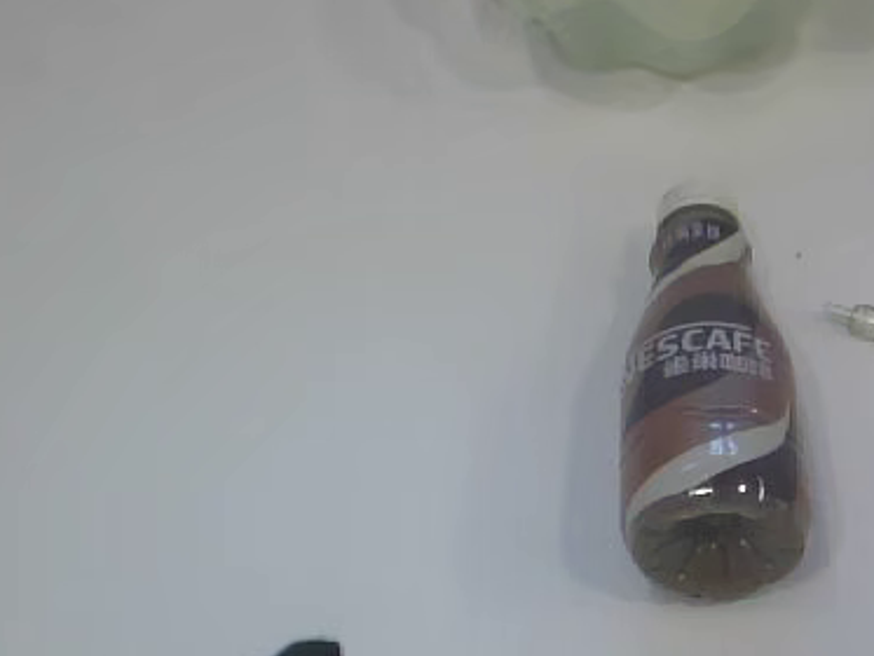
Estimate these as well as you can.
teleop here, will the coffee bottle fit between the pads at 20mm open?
No.
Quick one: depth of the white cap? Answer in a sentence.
It's 435mm away.
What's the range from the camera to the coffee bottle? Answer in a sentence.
The coffee bottle sits about 330mm away.
